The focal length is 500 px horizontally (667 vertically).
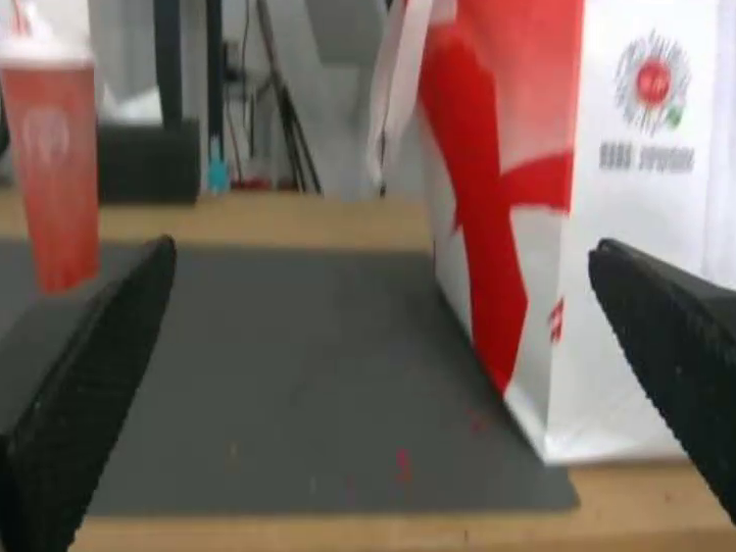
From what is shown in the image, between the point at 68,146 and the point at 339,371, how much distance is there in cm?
29.9

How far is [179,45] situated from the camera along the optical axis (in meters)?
0.94

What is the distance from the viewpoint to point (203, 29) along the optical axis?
1371 millimetres

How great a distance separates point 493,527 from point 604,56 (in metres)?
0.22

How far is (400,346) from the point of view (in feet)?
1.53

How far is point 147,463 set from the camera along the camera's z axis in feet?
1.01

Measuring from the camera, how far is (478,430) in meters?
0.37

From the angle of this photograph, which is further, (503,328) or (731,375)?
(503,328)

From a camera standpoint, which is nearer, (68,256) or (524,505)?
(524,505)

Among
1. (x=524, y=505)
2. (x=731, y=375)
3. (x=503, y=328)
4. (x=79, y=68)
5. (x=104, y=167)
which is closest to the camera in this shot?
(x=731, y=375)

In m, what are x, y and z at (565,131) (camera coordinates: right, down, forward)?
(0.123, -0.068, 0.313)

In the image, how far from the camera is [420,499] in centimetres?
31.0

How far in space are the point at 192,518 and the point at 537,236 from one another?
0.25m

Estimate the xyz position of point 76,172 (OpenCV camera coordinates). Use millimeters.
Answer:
(-282, -75, 459)

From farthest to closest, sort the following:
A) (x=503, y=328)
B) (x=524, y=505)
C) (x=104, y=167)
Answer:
(x=104, y=167) > (x=503, y=328) > (x=524, y=505)

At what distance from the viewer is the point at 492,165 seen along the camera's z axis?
0.34 m

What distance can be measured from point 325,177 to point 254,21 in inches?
33.45

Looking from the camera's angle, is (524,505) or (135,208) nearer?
(524,505)

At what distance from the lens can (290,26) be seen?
297.3 cm

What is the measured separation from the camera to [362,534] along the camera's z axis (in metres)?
0.28

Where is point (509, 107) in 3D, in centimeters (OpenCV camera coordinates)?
(9.3, -8.4, 33.0)

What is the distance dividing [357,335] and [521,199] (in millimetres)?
200

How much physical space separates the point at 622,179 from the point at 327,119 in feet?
9.71
